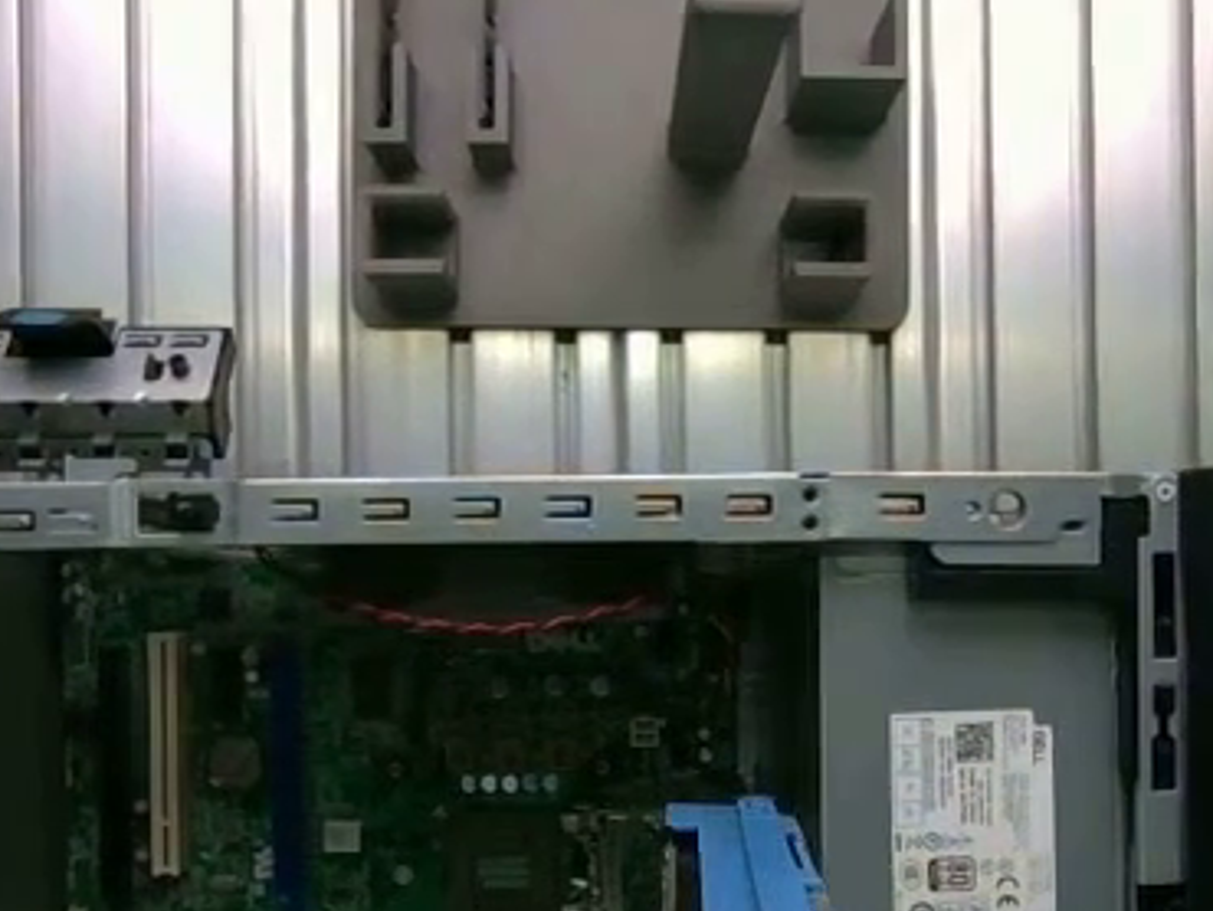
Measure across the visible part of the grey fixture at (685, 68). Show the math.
Actual span ≈ 19.5 cm
Edge pixels: (358, 68), (909, 68)
Span in pixels = 909 - 358 = 551 px
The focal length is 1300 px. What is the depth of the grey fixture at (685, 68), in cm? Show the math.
Depth = focal length · actual span / span in pixels = 1300 · 19.5 / 551 = 46.0 cm
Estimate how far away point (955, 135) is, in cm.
49.2
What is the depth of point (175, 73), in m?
0.48
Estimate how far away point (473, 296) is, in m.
0.48
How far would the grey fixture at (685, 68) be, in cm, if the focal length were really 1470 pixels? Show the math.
Depth = focal length · actual span / span in pixels = 1470 · 19.5 / 551 = 52.0 cm
